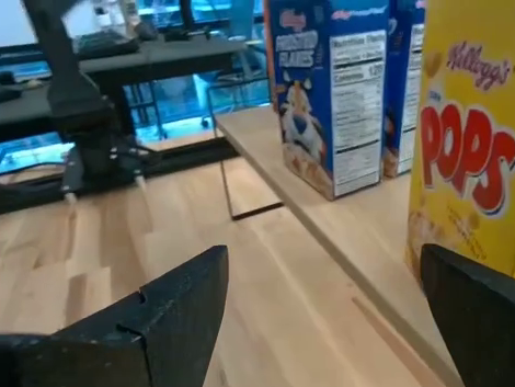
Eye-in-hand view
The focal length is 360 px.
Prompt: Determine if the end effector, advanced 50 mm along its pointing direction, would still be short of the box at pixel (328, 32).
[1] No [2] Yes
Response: 2

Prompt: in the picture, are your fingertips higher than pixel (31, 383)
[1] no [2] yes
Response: 2

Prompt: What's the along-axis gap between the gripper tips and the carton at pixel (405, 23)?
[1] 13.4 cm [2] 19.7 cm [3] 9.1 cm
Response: 1

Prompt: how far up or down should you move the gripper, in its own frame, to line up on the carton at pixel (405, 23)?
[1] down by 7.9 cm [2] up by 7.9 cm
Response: 2

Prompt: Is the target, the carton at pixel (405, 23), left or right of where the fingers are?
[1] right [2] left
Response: 1

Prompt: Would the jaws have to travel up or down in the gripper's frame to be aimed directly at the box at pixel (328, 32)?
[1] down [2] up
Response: 2

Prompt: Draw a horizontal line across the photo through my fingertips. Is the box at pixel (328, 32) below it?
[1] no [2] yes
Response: 1

